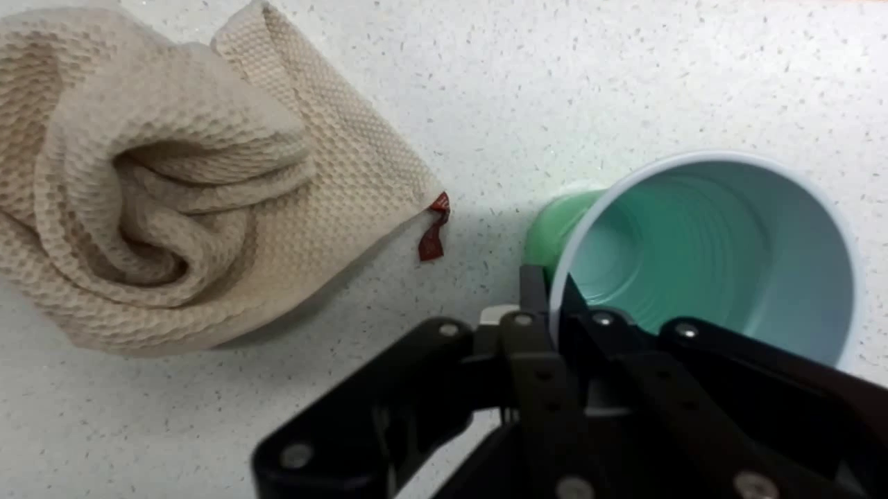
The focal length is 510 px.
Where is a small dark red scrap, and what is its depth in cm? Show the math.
Position in the image: (433, 232)
Opposite edges: (429, 260), (440, 194)
Span in the image = √((440 - 429)² + (260 - 194)²) = 67 px
Actual span ≈ 3.5 cm
Distance = focal length × actual span / span in the image = 510 × 3.5 / 67 = 26.6 cm
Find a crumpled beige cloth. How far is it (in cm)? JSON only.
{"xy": [194, 208], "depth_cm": 23.6}
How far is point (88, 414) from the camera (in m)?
0.279
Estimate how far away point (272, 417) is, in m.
0.281
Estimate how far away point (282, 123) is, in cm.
21.5
